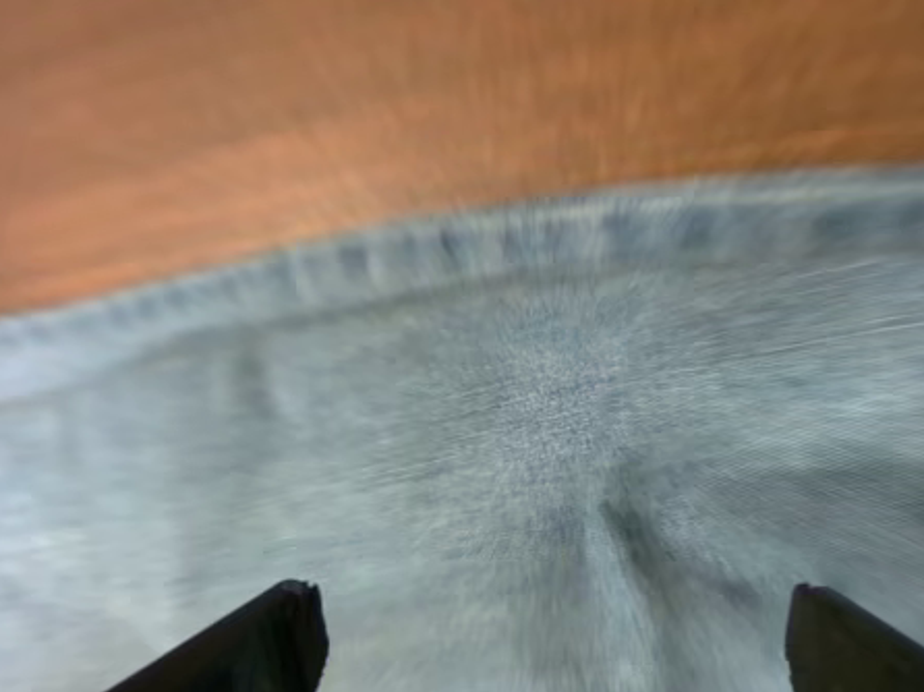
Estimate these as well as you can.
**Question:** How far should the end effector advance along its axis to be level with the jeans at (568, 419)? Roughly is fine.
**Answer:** Roughly 7 cm ahead of the tips.

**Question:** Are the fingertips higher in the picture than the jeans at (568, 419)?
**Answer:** No.

